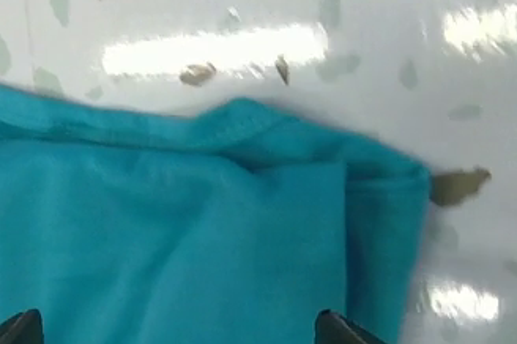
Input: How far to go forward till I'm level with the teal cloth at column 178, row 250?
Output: It's 5.9 centimetres.
